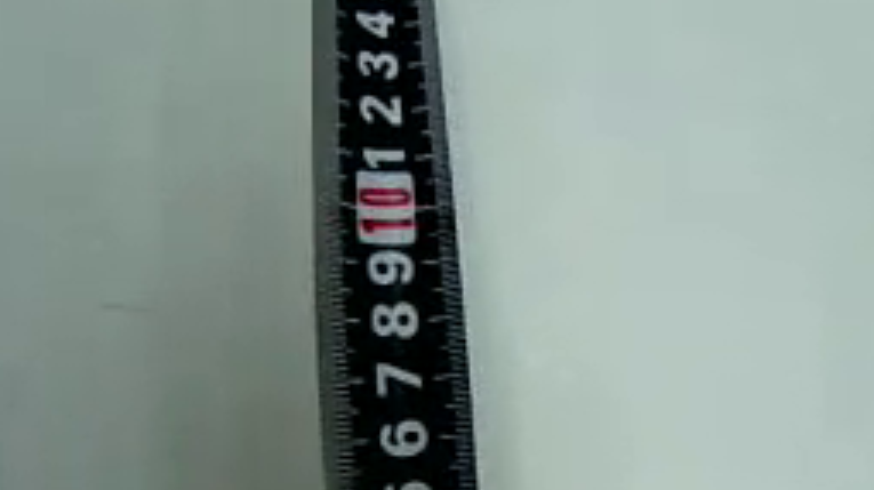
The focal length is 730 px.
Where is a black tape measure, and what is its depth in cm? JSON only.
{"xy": [395, 323], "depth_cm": 11.5}
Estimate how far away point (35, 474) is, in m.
0.133
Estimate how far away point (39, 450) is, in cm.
13.3
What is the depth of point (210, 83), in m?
0.142
